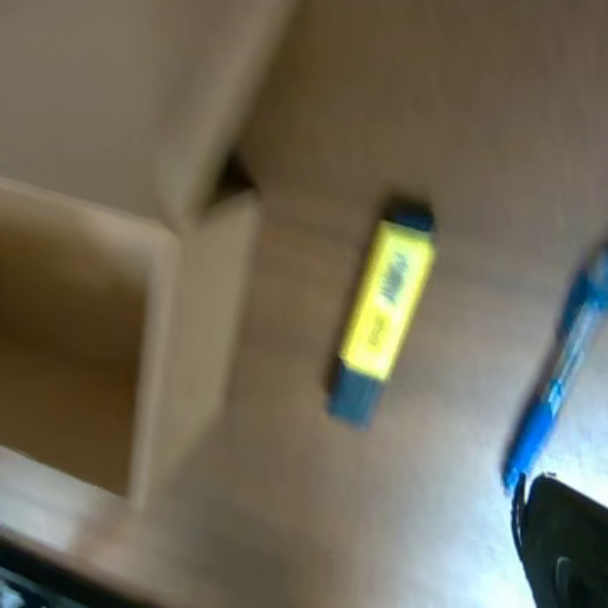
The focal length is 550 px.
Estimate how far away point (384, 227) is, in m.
0.266
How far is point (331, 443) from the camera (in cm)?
32.6
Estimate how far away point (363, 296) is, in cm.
27.4
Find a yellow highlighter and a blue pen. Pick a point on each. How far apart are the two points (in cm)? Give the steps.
Yellow highlighter: pixel (401, 255), depth ~ 26.1 cm
Blue pen: pixel (588, 304), depth ~ 25.1 cm
Offset in the image plane ~ 8.8 cm
Depth offset = 26.1 - 25.1 = 1.0 cm
Distance = sqrt(offset in the image plane**2 + depth offset**2) = sqrt(8.8**2 + 1.0**2) = 8.9 cm
